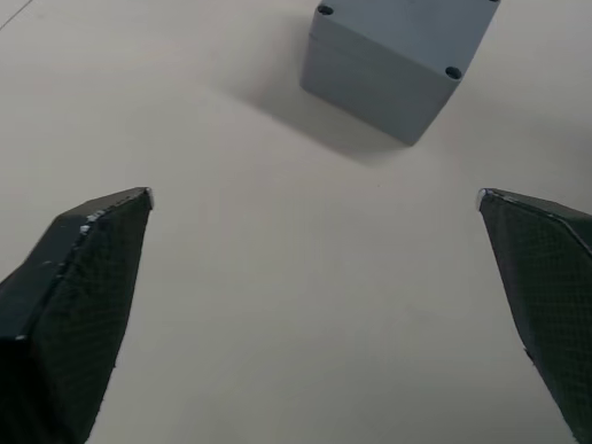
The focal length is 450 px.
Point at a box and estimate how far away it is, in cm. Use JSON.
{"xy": [400, 41], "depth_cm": 22.1}
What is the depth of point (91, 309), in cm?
6.7
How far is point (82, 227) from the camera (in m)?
0.069
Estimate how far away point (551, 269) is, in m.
0.074
